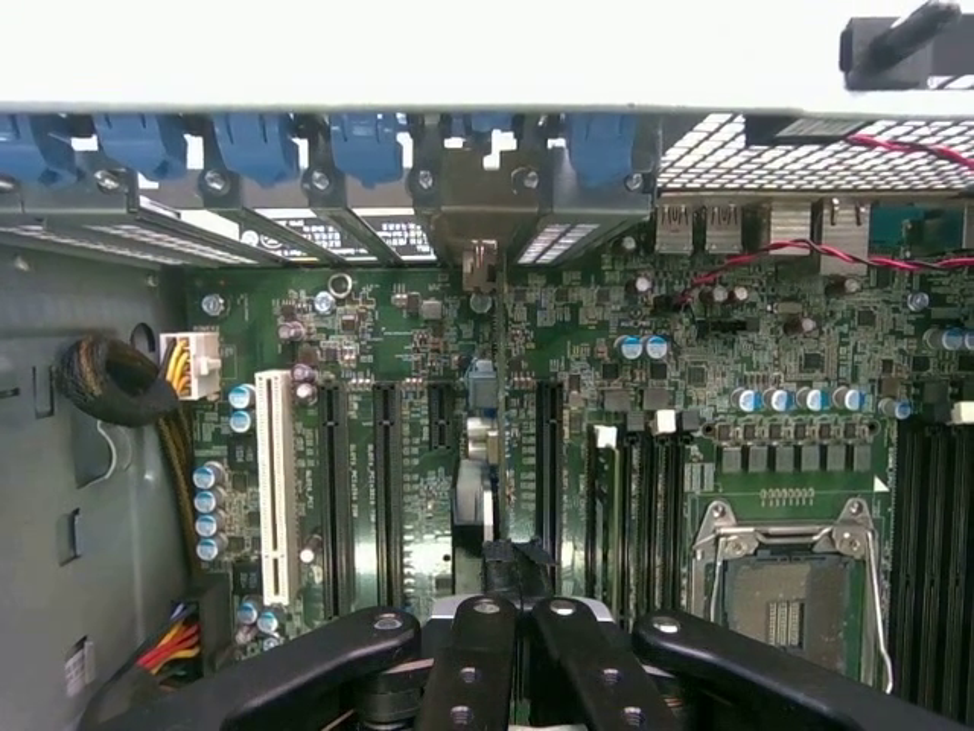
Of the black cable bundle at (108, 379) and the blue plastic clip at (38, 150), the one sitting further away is the black cable bundle.
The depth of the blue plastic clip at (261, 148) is 4.1 inches.
